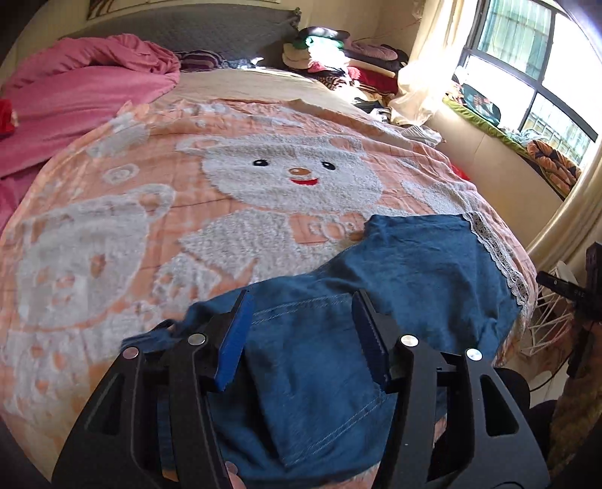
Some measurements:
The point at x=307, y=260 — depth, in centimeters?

roughly 23.1 cm

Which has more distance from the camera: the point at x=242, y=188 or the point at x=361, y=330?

the point at x=242, y=188

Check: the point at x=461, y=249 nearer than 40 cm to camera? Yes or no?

yes

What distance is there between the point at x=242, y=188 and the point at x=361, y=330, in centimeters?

roughly 23.8 cm

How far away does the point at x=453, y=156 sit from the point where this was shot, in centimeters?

roughly 144.9 cm

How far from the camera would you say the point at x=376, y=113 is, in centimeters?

roughly 149.0 cm

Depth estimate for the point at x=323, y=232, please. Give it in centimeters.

roughly 26.2 cm

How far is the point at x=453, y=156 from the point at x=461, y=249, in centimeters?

roughly 166.3 cm

